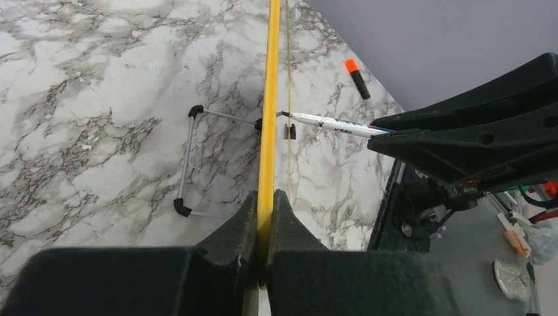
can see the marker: True
